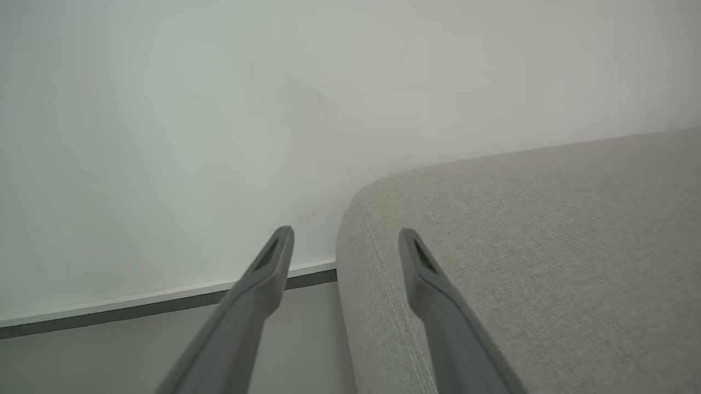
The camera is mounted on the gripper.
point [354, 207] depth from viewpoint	36.9 cm
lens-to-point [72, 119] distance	39.4 cm
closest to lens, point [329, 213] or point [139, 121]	Point [139, 121]
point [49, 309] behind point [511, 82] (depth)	9.0 cm
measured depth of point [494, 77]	47.1 cm
